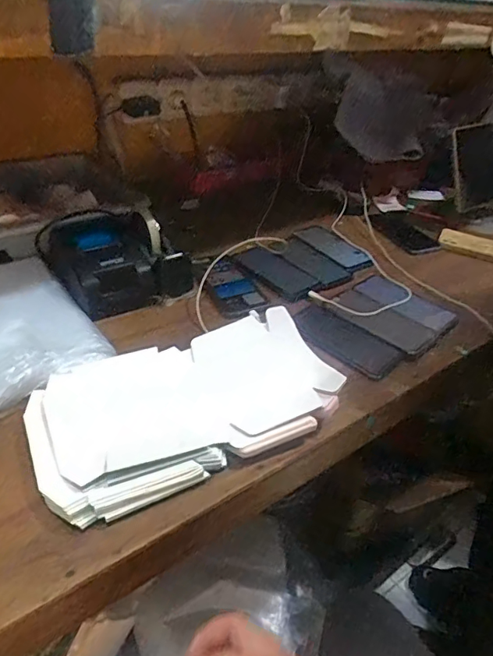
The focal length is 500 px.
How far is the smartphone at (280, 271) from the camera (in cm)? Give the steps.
Opposite edges: (242, 252), (306, 296)
Physical size across the line of sight ≈ 13.4 cm
Size in the image = √((306 - 242)² + (296 - 252)²) = 78 px
Depth = focal length · physical size / size in the image = 500 · 13.4 / 78 = 85.9 cm
